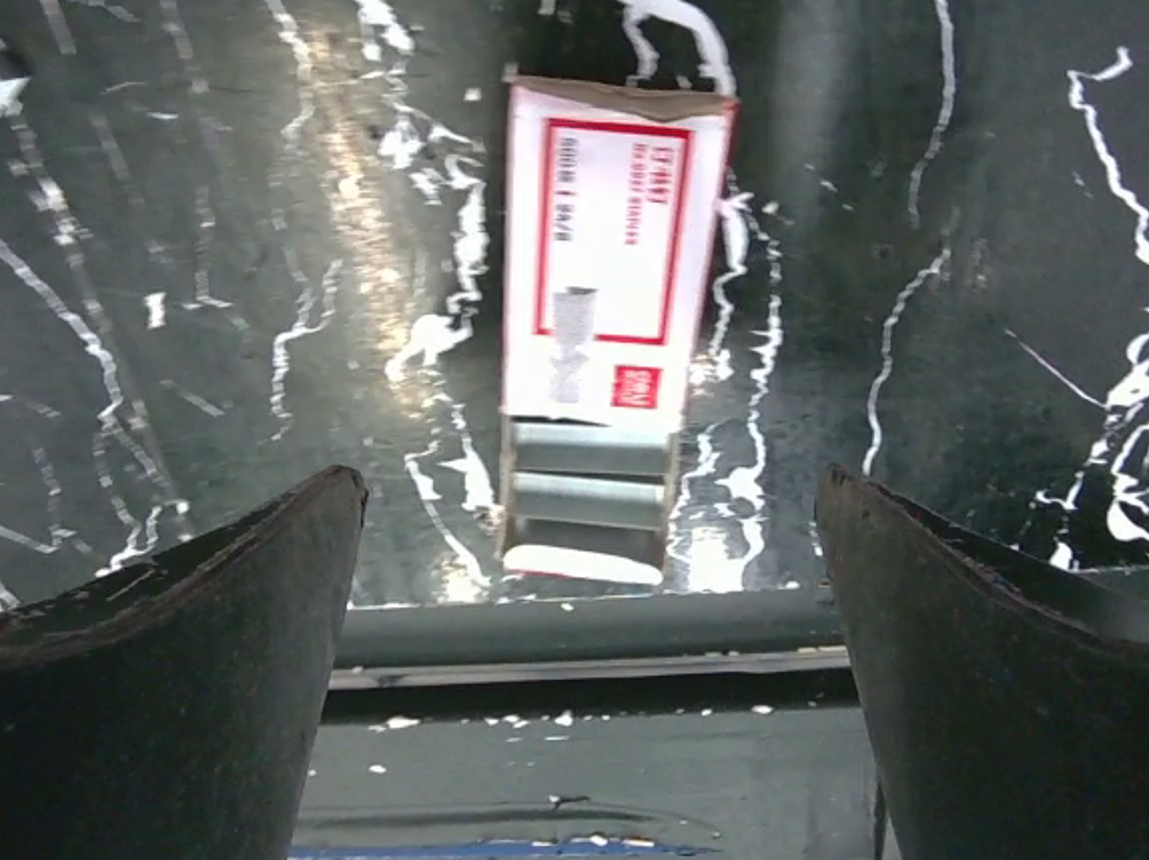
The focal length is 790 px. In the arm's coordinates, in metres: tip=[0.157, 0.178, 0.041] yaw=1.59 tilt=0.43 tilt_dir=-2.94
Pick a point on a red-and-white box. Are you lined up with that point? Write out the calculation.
Red-and-white box: pixel (618, 167)
Going straight down, the gripper lands at: (602, 429)
Offset right in the image ≈ 0.004 m
Offset up in the image ≈ 0.057 m
Image right, in the arm's axes = (cos(yaw), sin(yaw)) = (cos(1.59), sin(1.59)) = (-0.019, 1.000)
Image up, in the arm's axes = (-sin(yaw), cos(yaw)) = (-1.000, -0.019)
Move = offset right × image right + offset up × image up = 0.004 × (-0.019, 1.000) + 0.057 × (-1.000, -0.019) = (-0.057, 0.003) m
Target = tip + move = (0.157, 0.178) + (-0.057, 0.003) = (0.100, 0.181) m
Length of the move = √((-0.057)² + 0.003²) = 0.057 m
Lined up (within 0.02 m)? 0.057 ≥ 0.02, so no
